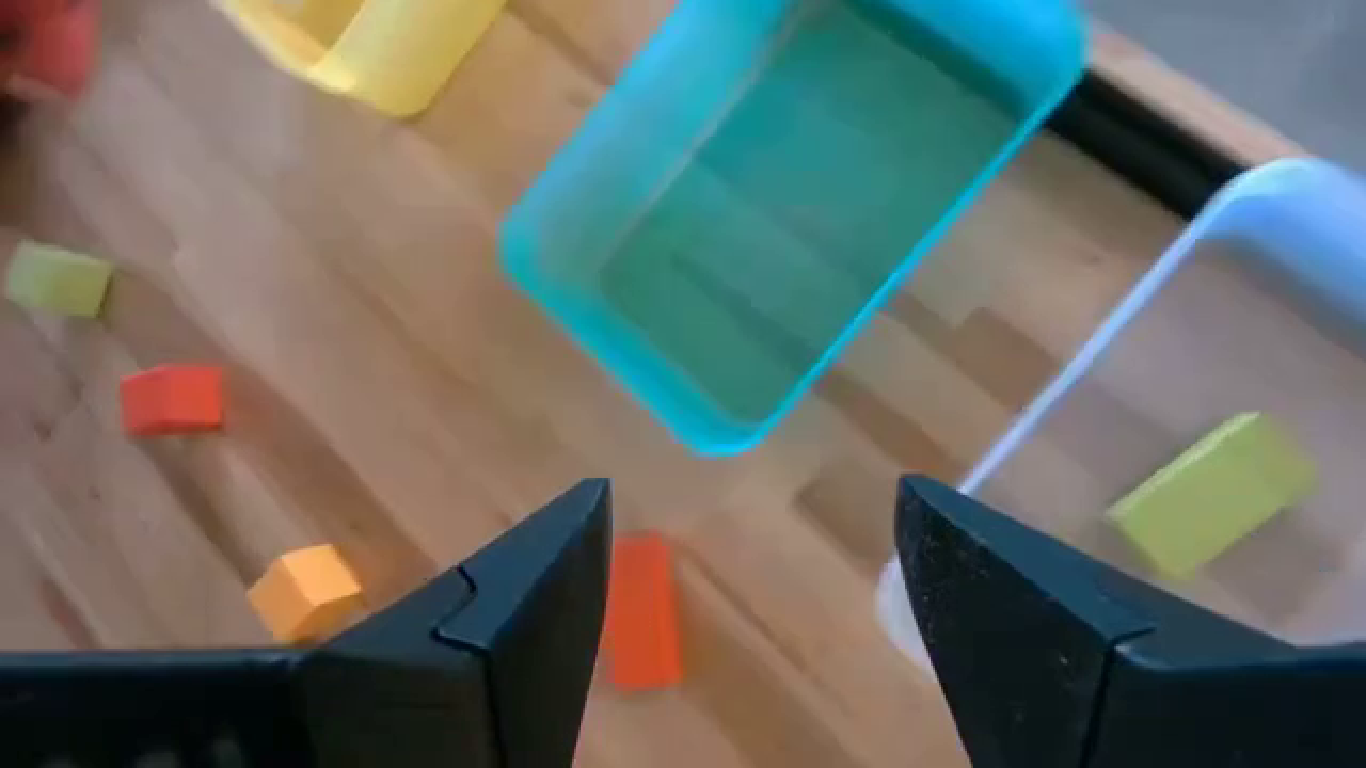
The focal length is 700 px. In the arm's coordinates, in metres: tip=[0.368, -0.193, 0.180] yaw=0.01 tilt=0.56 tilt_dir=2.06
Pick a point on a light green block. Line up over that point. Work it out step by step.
Light green block: pixel (1245, 472)
Going straight down, the gripper lands at: (848, 487)
Gap right in the image ≈ 0.137 m
Gap up in the image ≈ 0.006 m
Image right, in the arm's axes = (cos(yaw), sin(yaw)) = (cos(0.01), sin(0.01)) = (1.000, 0.010)
Image up, in the arm's axes = (-sin(yaw), cos(yaw)) = (-0.010, 1.000)
Move = gap right × image right + gap up × image up = 0.137 × (1.000, 0.010) + 0.006 × (-0.010, 1.000) = (0.137, 0.007) m
Goal = tip + move = (0.368, -0.193) + (0.137, 0.007) = (0.505, -0.186) m
Length of the move = √(0.137² + 0.007²) = 0.137 m
Lined up to begin with (within 0.02 m)? 0.137 ≥ 0.02, so no
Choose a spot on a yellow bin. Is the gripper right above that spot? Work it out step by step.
Yellow bin: pixel (376, 50)
Going straight down, the gripper lands at: (848, 487)
Gap right in the image ≈ -0.192 m
Gap up in the image ≈ 0.189 m
Image right, in the arm's axes = (cos(yaw), sin(yaw)) = (cos(0.01), sin(0.01)) = (1.000, 0.010)
Image up, in the arm's axes = (-sin(yaw), cos(yaw)) = (-0.010, 1.000)
Move = gap right × image right + gap up × image up = -0.192 × (1.000, 0.010) + 0.189 × (-0.010, 1.000) = (-0.194, 0.187) m
Goal = tip + move = (0.368, -0.193) + (-0.194, 0.187) = (0.174, -0.006) m
Length of the move = √((-0.194)² + 0.187²) = 0.269 m
Lined up (within 0.02 m)? 0.269 ≥ 0.02, so no
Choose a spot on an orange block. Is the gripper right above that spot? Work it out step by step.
Orange block: pixel (306, 594)
Going straight down, the gripper lands at: (848, 487)
Gap right in the image ≈ -0.238 m
Gap up in the image ≈ -0.049 m
Image right, in the arm's axes = (cos(yaw), sin(yaw)) = (cos(0.01), sin(0.01)) = (1.000, 0.010)
Image up, in the arm's axes = (-sin(yaw), cos(yaw)) = (-0.010, 1.000)
Move = gap right × image right + gap up × image up = -0.238 × (1.000, 0.010) + (-0.049) × (-0.010, 1.000) = (-0.238, -0.051) m
Goal = tip + move = (0.368, -0.193) + (-0.238, -0.051) = (0.130, -0.244) m
Length of the move = √((-0.238)² + (-0.051)²) = 0.243 m
Lined up (within 0.02 m)? 0.243 ≥ 0.02, so no
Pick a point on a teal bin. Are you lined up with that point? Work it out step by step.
Teal bin: pixel (807, 124)
Going straight down, the gripper lands at: (848, 487)
Gap right in the image ≈ -0.013 m
Gap up in the image ≈ 0.157 m
Image right, in the arm's axes = (cos(yaw), sin(yaw)) = (cos(0.01), sin(0.01)) = (1.000, 0.010)
Image up, in the arm's axes = (-sin(yaw), cos(yaw)) = (-0.010, 1.000)
Move = gap right × image right + gap up × image up = -0.013 × (1.000, 0.010) + 0.157 × (-0.010, 1.000) = (-0.015, 0.157) m
Goal = tip + move = (0.368, -0.193) + (-0.015, 0.157) = (0.353, -0.036) m
Length of the move = √((-0.015)² + 0.157²) = 0.158 m
Lined up (within 0.02 m)? 0.158 ≥ 0.02, so no
